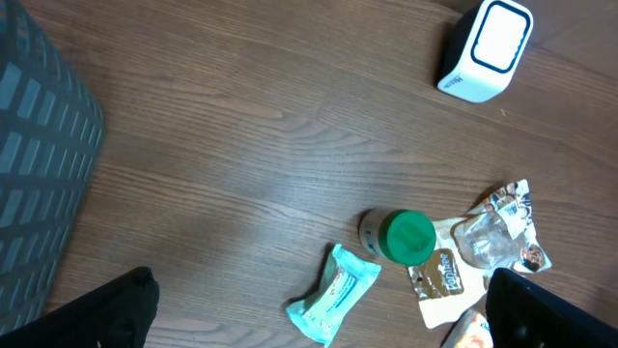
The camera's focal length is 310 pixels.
Input: How far are the gripper fingertips from the dark ribbed bin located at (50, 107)? (Unit: centimeters)
Output: 26.1 cm
